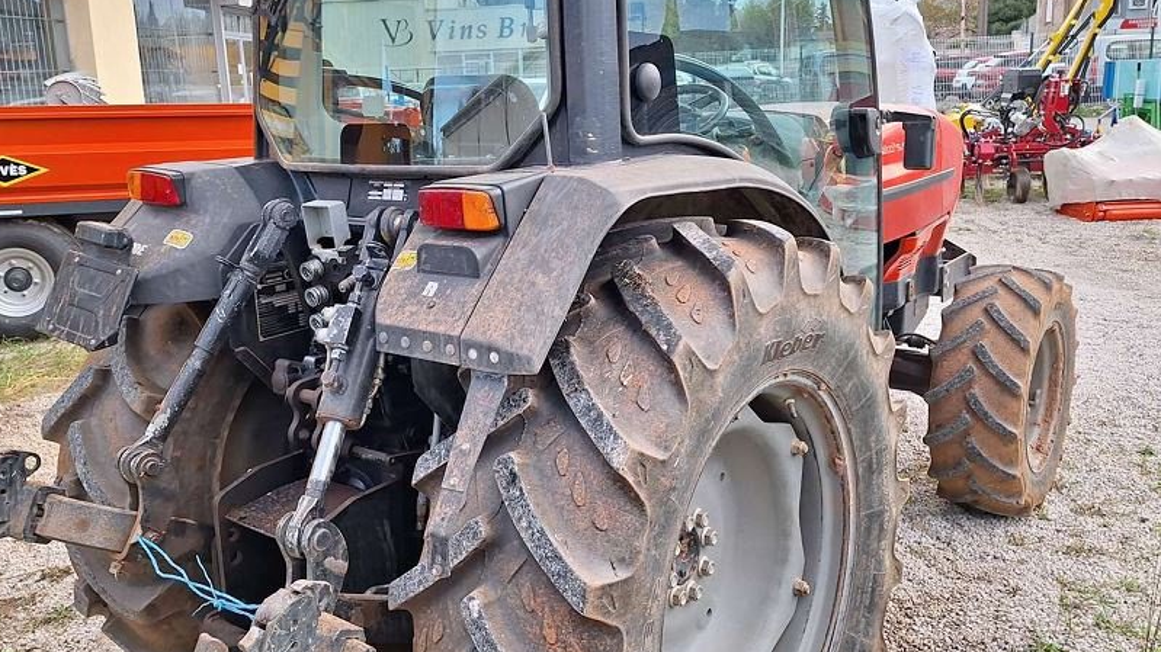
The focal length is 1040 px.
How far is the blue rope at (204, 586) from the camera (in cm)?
236.5
